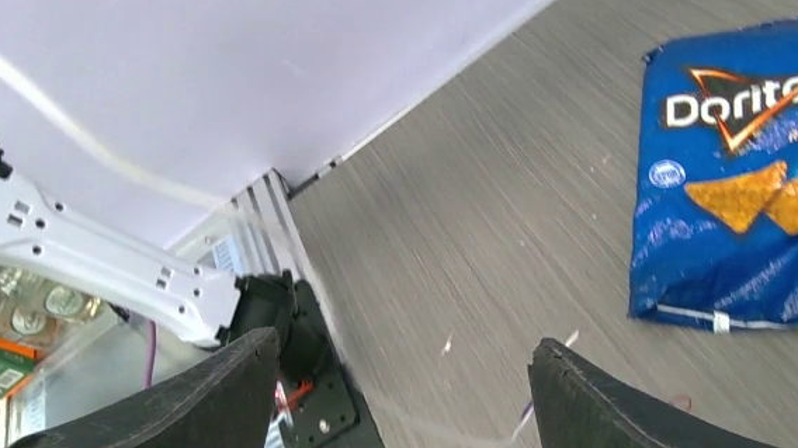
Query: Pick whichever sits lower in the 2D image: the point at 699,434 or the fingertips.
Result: The point at 699,434.
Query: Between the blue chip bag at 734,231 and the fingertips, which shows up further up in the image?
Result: The blue chip bag at 734,231.
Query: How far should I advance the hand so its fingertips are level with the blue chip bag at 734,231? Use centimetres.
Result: 22.2
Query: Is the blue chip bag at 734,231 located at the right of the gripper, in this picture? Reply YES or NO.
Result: YES.
